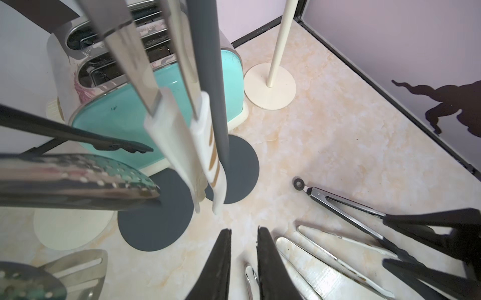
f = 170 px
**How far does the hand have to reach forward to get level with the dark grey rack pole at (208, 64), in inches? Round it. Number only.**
2

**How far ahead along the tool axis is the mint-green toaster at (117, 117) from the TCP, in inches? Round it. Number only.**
5

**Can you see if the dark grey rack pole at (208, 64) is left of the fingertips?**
Yes.

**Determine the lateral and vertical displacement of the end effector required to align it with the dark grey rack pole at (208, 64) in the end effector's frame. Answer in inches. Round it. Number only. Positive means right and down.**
(-1, -3)

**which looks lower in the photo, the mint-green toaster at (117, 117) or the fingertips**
The fingertips.

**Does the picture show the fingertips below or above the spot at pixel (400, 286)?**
Above.

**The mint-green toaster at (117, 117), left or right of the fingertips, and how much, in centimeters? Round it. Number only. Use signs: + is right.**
-14

